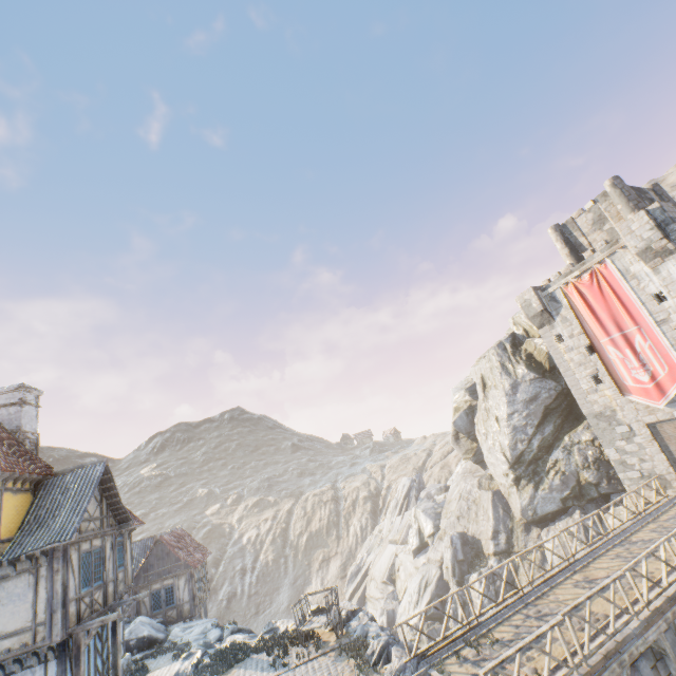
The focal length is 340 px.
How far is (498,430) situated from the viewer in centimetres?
2930

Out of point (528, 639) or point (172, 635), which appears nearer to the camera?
point (528, 639)

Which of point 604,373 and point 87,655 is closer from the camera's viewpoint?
point 87,655

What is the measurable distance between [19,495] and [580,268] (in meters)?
31.6

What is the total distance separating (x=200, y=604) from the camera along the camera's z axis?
2609 centimetres

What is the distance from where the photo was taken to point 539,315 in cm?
2455

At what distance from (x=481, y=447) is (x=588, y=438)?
10850 millimetres

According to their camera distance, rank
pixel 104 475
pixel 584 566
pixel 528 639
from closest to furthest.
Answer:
pixel 528 639
pixel 584 566
pixel 104 475

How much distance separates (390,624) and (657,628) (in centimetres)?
2991

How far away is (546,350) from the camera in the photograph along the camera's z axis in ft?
87.9

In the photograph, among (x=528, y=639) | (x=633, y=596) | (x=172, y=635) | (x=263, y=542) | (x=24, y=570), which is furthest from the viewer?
(x=263, y=542)

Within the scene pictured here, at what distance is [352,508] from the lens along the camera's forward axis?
58.6 metres

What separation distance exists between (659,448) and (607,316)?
801 centimetres

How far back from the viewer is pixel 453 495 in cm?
3703

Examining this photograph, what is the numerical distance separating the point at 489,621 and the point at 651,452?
50.1 ft

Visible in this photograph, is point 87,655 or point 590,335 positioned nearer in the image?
point 87,655

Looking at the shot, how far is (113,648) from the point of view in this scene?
1399cm

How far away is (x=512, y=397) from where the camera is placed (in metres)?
27.8

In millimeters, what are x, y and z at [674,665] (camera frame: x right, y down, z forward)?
(9572, 9332, 9617)

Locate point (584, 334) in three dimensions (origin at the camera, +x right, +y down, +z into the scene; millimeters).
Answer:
(16293, -244, 22328)

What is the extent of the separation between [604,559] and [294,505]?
206ft

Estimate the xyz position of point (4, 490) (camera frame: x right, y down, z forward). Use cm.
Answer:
(-1257, 576, 1275)

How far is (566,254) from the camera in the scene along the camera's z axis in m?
27.2
